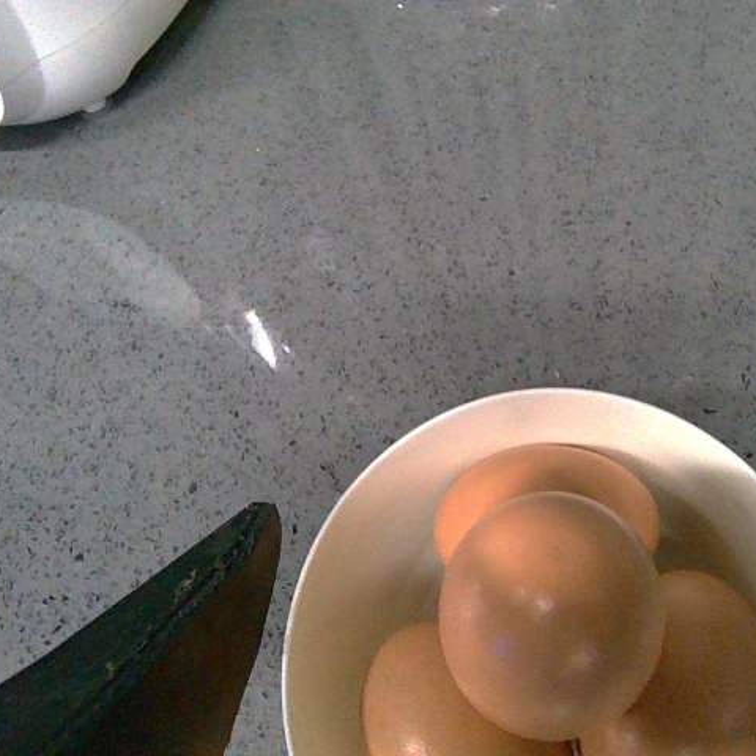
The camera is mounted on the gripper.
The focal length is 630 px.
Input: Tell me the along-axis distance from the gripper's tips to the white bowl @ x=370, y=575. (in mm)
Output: 40
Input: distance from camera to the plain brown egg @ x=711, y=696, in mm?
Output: 123
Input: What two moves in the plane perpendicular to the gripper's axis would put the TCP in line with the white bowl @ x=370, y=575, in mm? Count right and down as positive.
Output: [-34, 54]
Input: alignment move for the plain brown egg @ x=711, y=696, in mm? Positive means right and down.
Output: [39, 45]
